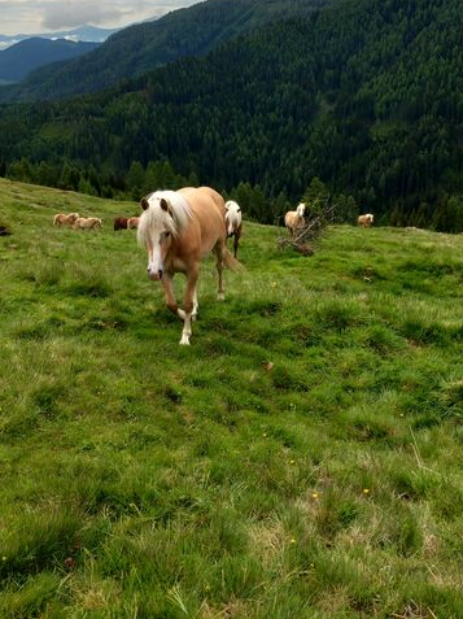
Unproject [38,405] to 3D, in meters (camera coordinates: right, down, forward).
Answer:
(-3.20, 1.57, 8.59)

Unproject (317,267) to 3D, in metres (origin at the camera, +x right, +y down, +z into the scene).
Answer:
(3.66, -1.80, 21.61)

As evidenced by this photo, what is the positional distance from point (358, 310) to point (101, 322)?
682 centimetres

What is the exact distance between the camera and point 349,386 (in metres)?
11.0

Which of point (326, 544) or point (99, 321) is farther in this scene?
point (99, 321)

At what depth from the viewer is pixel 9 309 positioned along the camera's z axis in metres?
13.0

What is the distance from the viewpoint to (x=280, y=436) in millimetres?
8664

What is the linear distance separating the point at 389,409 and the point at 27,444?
6488 mm

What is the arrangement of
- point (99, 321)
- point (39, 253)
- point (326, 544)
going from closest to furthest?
point (326, 544) → point (99, 321) → point (39, 253)

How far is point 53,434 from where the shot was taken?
7938 mm

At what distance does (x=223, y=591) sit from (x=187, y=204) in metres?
8.29

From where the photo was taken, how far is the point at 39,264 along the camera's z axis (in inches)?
646

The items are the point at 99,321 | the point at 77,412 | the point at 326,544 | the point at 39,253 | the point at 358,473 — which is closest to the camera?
the point at 326,544

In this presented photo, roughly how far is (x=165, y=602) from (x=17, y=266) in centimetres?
1408

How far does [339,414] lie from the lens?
9910mm

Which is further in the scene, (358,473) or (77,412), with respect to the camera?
(77,412)

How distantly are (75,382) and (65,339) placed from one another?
7.36ft

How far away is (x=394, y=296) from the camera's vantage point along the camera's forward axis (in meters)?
16.9

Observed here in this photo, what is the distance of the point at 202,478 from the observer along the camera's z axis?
690 centimetres

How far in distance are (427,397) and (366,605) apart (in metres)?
6.50

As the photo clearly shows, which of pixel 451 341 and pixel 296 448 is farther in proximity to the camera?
pixel 451 341

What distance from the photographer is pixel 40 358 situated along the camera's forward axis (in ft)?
32.6

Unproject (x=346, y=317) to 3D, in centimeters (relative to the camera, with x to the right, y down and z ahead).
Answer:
(310, 19, 1368)
